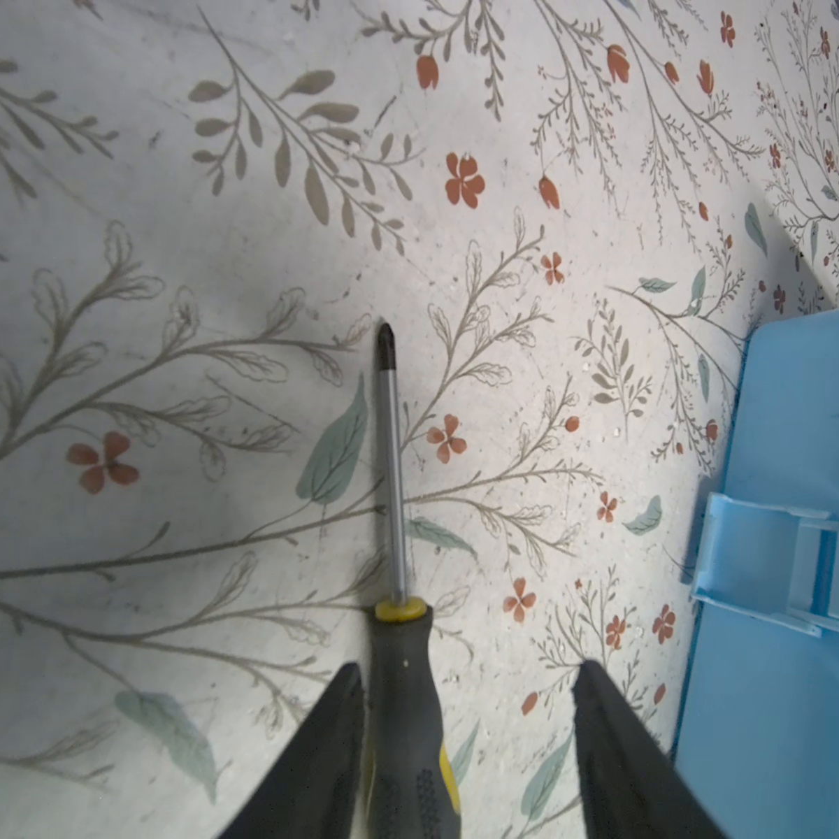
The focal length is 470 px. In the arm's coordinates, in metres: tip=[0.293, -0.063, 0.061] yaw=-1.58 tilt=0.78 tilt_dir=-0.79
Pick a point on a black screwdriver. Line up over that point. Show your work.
Black screwdriver: pixel (405, 691)
Going straight down, the gripper lands at: (382, 633)
Error right in the image ~ 0.005 m
Error up in the image ~ -0.014 m
Image right, in the arm's axes = (cos(yaw), sin(yaw)) = (cos(-1.58), sin(-1.58)) = (-0.009, -1.000)
Image up, in the arm's axes = (-sin(yaw), cos(yaw)) = (1.000, -0.009)
Move = error right * image right + error up * image up = 0.005 * (-0.009, -1.000) + (-0.014) * (1.000, -0.009) = (-0.014, -0.005) m
New position = tip + move = (0.293, -0.063) + (-0.014, -0.005) = (0.279, -0.068) m
Length of the move = sqrt((-0.014)**2 + (-0.005)**2) = 0.015 m
Already lined up (within 0.02 m)? 0.015 < 0.02, so yes
